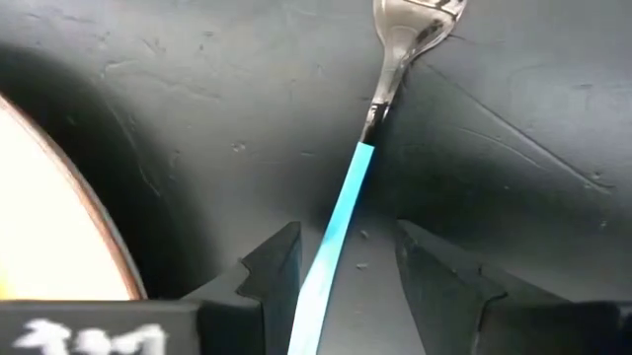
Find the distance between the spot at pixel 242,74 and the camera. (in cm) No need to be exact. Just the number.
11
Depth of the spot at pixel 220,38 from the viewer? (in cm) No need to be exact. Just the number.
11
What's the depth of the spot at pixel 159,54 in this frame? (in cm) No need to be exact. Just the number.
12
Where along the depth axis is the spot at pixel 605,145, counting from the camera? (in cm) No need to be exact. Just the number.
9
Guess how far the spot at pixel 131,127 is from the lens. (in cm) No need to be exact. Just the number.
13
